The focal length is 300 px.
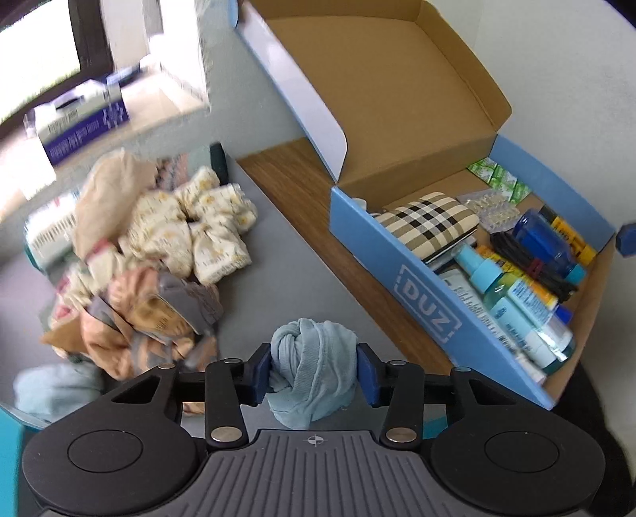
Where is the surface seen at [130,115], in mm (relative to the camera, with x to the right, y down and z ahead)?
(-266, -235, 323)

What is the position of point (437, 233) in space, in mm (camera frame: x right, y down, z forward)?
(102, -37, 232)

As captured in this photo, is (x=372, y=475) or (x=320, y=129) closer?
(x=372, y=475)

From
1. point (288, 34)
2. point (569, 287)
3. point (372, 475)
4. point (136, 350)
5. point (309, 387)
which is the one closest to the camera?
point (372, 475)

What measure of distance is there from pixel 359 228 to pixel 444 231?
74mm

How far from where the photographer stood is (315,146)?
245 mm

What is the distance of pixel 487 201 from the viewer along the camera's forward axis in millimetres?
327

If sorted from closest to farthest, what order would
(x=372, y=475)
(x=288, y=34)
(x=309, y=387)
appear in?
1. (x=372, y=475)
2. (x=309, y=387)
3. (x=288, y=34)

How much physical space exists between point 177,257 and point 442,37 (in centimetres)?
49.9

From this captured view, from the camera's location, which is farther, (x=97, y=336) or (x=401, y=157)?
(x=401, y=157)

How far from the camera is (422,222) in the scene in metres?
0.239

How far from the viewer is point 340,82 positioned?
0.270 metres

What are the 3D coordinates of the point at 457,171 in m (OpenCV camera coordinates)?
(0.202, -0.150, 0.367)

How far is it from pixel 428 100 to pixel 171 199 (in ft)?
1.058

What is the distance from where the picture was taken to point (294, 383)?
129mm

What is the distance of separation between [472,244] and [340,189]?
0.145 m

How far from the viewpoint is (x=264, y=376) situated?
12.0 cm

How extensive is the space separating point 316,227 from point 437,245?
119 millimetres

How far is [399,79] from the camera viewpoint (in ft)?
0.987

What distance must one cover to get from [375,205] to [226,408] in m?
0.267

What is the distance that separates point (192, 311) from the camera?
0.159 metres

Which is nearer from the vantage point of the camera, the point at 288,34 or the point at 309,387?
the point at 309,387

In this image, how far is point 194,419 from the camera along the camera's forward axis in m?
0.158
